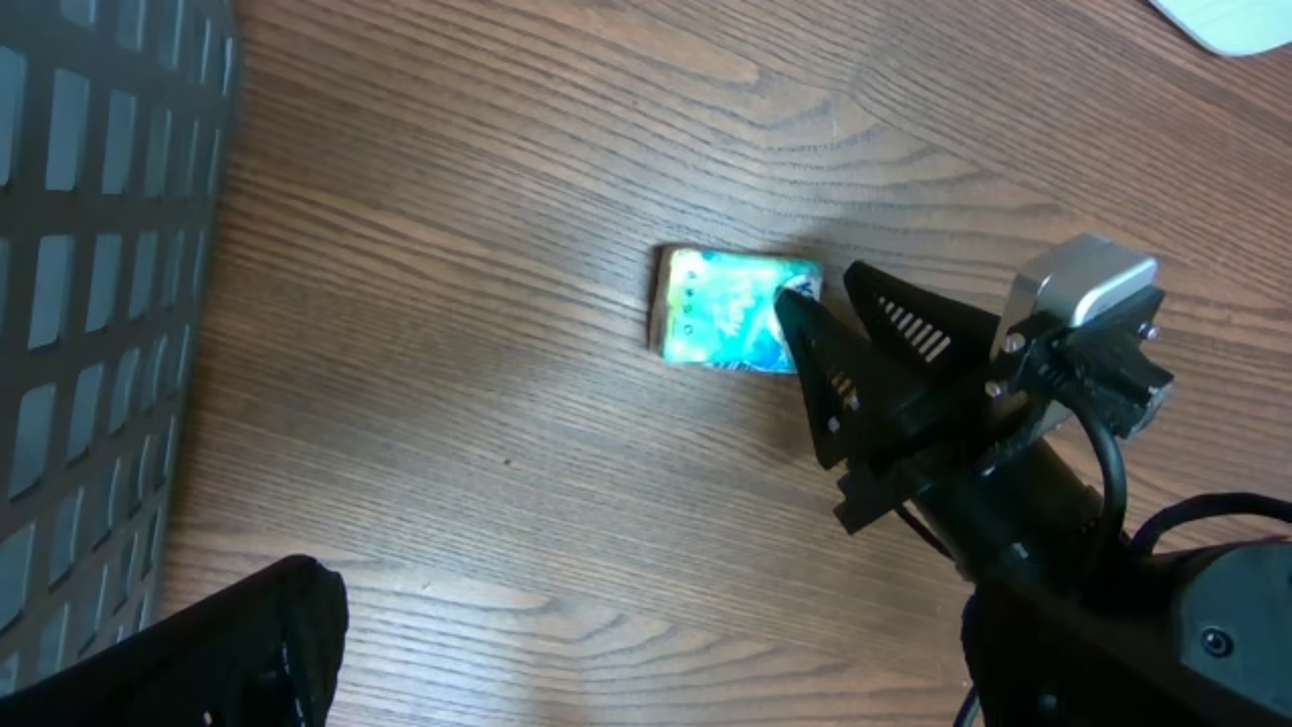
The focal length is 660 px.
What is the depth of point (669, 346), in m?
0.301
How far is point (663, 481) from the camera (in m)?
0.340
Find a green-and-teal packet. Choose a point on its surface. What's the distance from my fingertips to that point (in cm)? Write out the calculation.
Where the fingertips would meet: at (643, 597), depth ≈ 9.5 cm
Green-and-teal packet: at (715, 326), depth ≈ 30.1 cm
Ahead = object depth − fingertip depth = 30.1 − 9.5 = 20.6 cm
Right of the fingertips ≈ 3.1 cm
Down from the fingertips ≈ -5.2 cm
Straight-line distance = √(ahead² + right² + down²) = √(20.6² + 3.1² + (-5.2)²) = 21.5 cm
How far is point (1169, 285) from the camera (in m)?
0.376
